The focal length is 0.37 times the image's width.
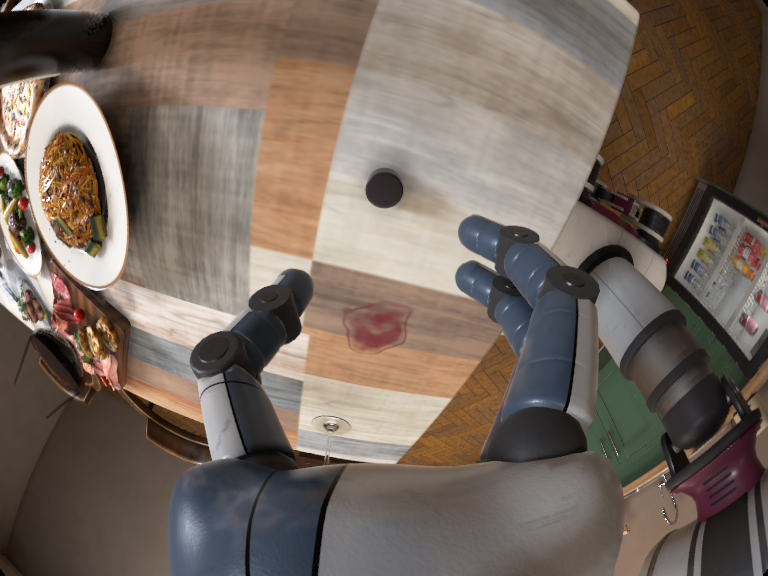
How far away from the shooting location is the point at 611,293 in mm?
414

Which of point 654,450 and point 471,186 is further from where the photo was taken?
point 654,450

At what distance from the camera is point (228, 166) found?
0.23m

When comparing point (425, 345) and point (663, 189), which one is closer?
point (425, 345)

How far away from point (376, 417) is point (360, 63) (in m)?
0.49

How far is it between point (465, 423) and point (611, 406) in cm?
104.1

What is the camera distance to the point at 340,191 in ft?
0.81

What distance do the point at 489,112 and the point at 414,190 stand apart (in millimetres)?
100

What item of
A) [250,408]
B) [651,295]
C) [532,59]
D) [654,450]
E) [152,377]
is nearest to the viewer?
[250,408]

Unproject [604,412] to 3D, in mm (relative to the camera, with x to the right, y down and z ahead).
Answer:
(1295, 731, 1221)

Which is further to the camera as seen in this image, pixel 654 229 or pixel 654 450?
pixel 654 450

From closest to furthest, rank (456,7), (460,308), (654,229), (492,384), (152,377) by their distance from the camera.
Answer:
1. (456,7)
2. (460,308)
3. (152,377)
4. (654,229)
5. (492,384)

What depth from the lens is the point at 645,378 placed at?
308 millimetres

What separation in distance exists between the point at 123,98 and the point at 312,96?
0.758 ft

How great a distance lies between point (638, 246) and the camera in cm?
46.5

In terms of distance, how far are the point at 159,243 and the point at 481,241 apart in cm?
35.6

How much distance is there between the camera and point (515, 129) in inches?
8.27

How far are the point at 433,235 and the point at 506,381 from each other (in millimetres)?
1624

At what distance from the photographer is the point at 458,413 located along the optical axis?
178.8cm

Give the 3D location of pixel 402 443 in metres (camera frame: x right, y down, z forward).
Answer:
(0.038, 0.317, 0.525)

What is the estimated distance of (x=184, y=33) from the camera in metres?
0.14

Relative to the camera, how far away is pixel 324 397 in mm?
429

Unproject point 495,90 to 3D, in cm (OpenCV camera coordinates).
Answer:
(9.5, -16.9, 19.1)
